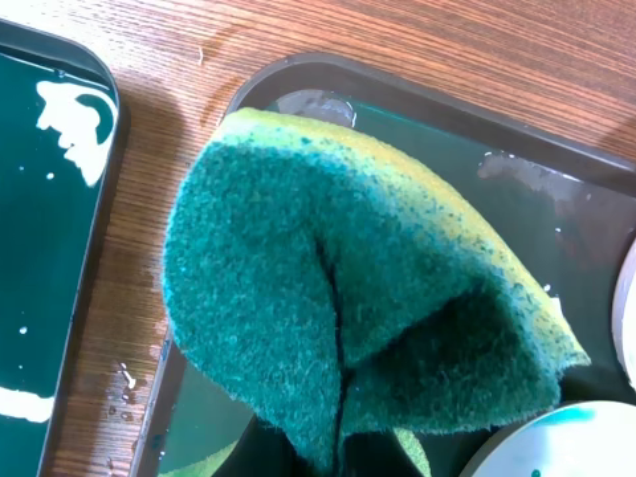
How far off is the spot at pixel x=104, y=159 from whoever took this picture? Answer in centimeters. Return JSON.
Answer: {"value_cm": 21.4}
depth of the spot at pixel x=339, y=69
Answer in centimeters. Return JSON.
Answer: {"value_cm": 21.1}
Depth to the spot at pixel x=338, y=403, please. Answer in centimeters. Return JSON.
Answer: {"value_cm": 6.7}
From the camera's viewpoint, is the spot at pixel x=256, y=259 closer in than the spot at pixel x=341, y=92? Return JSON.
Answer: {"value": true}
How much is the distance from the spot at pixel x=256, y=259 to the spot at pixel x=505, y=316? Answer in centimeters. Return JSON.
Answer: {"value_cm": 3.7}
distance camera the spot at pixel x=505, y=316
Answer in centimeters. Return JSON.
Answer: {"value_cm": 6.1}
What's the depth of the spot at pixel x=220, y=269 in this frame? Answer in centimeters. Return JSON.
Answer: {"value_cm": 6.7}
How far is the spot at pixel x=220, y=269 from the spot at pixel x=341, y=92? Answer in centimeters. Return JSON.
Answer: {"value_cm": 17.6}
